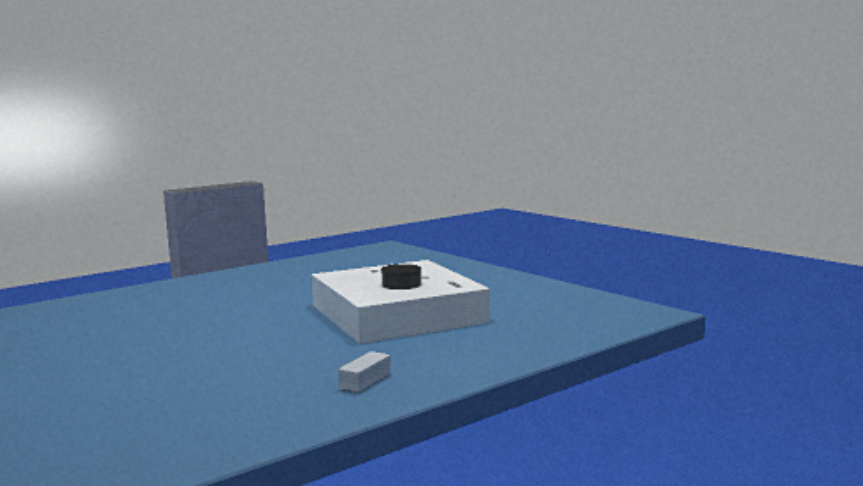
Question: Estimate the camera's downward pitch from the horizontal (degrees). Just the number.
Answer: 12

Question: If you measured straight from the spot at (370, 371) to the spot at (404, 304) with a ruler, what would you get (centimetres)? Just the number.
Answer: 15.0

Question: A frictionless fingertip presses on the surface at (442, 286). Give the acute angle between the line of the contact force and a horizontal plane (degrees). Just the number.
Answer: 88

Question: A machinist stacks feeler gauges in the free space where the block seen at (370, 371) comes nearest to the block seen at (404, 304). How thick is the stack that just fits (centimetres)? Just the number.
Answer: 8.6

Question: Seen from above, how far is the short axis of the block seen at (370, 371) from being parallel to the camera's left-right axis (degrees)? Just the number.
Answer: 29

